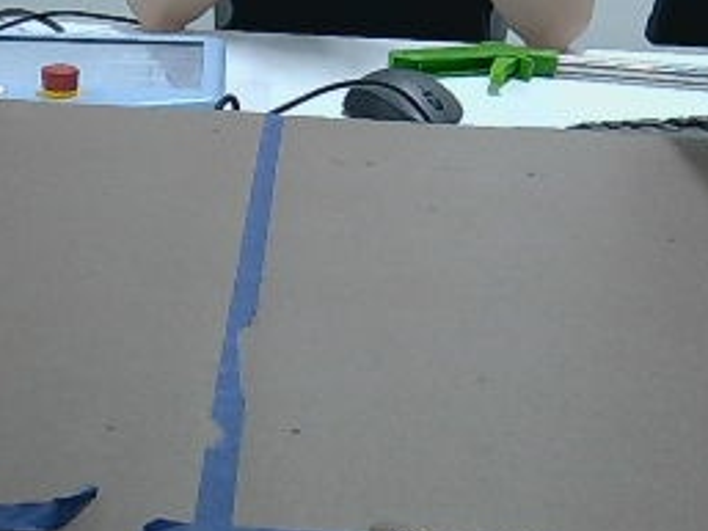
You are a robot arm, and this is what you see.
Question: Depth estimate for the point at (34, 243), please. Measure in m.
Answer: 0.499m

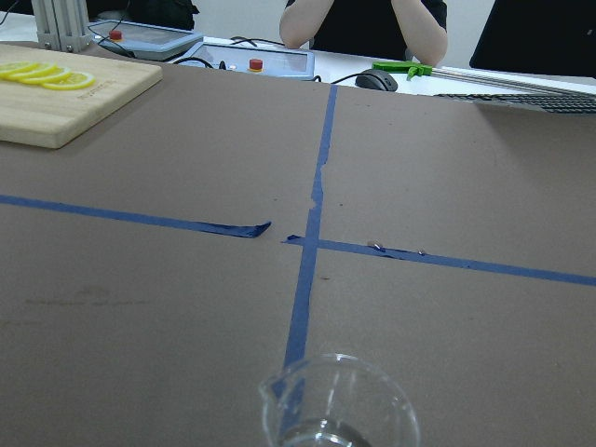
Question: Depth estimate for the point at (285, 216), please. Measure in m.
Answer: 0.338m

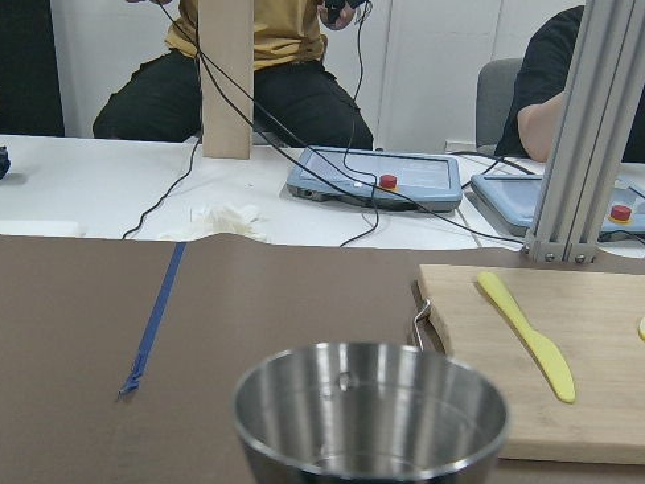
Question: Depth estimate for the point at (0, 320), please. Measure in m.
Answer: 0.492m

